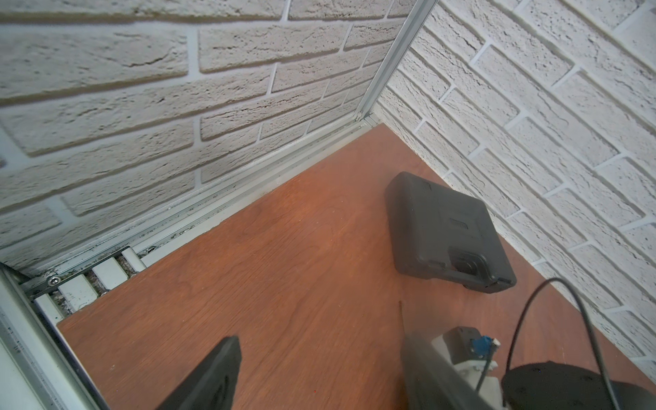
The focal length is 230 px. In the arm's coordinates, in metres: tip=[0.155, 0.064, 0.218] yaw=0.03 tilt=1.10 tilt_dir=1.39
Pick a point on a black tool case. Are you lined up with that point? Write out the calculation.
Black tool case: pixel (445, 240)
Going straight down, the gripper lands at: (250, 360)
Error right in the picture: about 0.295 m
Error up in the picture: about 0.169 m
Picture right, in the arm's axes = (cos(yaw), sin(yaw)) = (cos(0.03), sin(0.03)) = (1.000, 0.030)
Picture up, in the arm's axes = (-sin(yaw), cos(yaw)) = (-0.030, 1.000)
Move = error right * picture right + error up * picture up = 0.295 * (1.000, 0.030) + 0.169 * (-0.030, 1.000) = (0.290, 0.178) m
Goal = tip + move = (0.155, 0.064) + (0.290, 0.178) = (0.445, 0.242) m
Distance to move = sqrt(0.290^2 + 0.178^2) = 0.340 m
Lined up (within 0.02 m)? 0.340 >= 0.02, so no
